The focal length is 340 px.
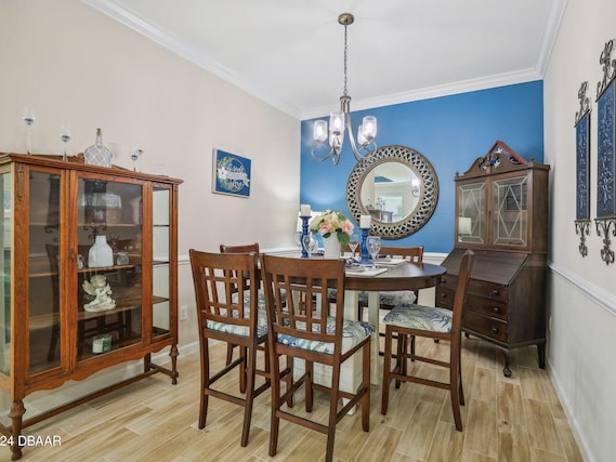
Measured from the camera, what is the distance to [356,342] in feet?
5.77

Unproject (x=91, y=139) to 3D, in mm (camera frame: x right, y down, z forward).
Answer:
(-1441, -615, 2326)

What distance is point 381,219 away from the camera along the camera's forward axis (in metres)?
4.06

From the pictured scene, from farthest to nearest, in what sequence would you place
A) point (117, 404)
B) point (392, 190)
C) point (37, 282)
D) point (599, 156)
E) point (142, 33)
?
1. point (392, 190)
2. point (142, 33)
3. point (117, 404)
4. point (37, 282)
5. point (599, 156)

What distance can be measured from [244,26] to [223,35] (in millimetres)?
225

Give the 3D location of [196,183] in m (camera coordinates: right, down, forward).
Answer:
(-1.00, -0.43, 3.09)

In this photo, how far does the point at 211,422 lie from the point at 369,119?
2.28 metres

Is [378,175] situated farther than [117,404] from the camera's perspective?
Yes

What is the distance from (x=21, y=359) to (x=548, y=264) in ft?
11.4

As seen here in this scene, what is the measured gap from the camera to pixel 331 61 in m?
3.14

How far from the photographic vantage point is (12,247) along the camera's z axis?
5.57ft

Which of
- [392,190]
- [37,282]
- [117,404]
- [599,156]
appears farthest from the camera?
[392,190]

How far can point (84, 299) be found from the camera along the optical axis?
203 centimetres

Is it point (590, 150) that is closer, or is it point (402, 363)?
point (590, 150)

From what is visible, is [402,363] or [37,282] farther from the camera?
[402,363]

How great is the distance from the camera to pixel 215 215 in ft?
10.8

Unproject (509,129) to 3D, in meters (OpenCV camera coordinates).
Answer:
(2.02, -1.02, 3.33)

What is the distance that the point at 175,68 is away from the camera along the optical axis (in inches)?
114

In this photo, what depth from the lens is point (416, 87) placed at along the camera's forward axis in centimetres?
366

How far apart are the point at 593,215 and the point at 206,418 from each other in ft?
7.49

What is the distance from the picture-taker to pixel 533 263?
2.59 meters

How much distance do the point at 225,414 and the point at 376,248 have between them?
1.39 m

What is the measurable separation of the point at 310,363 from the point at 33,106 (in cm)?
222
